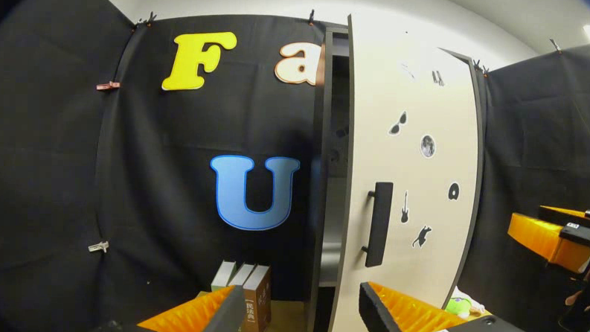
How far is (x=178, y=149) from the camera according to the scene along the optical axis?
2.652 ft

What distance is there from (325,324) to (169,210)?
67.6 centimetres

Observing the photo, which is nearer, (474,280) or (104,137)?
(104,137)

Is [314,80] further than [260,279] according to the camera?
Yes

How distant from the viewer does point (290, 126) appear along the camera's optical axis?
2.826 feet

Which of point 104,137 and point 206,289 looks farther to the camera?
point 206,289

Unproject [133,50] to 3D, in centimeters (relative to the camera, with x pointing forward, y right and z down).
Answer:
(72.2, -68.3, -56.2)

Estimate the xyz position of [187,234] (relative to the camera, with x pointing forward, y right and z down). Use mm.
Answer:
(800, -409, 292)

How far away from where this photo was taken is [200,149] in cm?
82.0

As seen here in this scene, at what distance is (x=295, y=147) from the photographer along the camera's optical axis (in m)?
0.865

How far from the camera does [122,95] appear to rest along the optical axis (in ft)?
2.333

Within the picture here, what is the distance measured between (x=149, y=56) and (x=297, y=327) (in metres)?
1.272

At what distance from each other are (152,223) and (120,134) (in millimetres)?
408

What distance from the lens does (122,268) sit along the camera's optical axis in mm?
680

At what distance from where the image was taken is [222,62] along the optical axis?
816mm

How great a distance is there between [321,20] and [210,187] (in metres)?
0.945

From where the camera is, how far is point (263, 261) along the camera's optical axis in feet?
2.847
